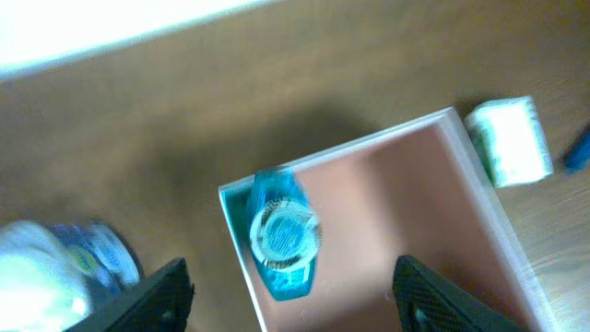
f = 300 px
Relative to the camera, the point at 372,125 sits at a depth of 33.5 cm.
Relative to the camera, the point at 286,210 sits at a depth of 13.2 cm.
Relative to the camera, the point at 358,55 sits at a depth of 35.2 cm.
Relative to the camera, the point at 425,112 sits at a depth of 34.3 cm.
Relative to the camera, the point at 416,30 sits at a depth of 36.5 cm.
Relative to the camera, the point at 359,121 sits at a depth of 33.4 cm.
